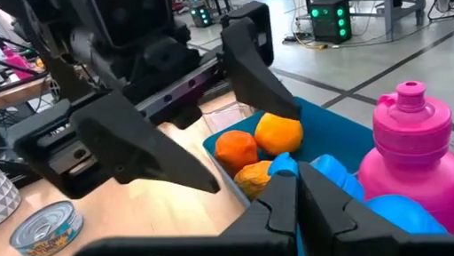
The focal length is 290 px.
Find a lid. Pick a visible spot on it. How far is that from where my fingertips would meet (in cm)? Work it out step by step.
Where the fingertips would meet: pixel (297, 174), depth ≈ 10.9 cm
Lid: pixel (411, 115), depth ≈ 17.7 cm
Forward = object depth - fingertip depth = 17.7 - 10.9 = 6.8 cm
Right of the fingertips ≈ 7.7 cm
Down from the fingertips ≈ -2.5 cm
Straight-line distance = sqrt(forward^2 + right^2 + down^2) = sqrt(6.8^2 + 7.7^2 + (-2.5)^2) = 10.6 cm
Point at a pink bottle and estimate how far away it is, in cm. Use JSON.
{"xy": [411, 168], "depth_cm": 18.7}
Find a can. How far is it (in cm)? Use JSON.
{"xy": [50, 229], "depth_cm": 41.6}
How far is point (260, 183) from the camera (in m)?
0.37
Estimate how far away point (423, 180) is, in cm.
18.8
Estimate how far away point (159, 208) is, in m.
0.45
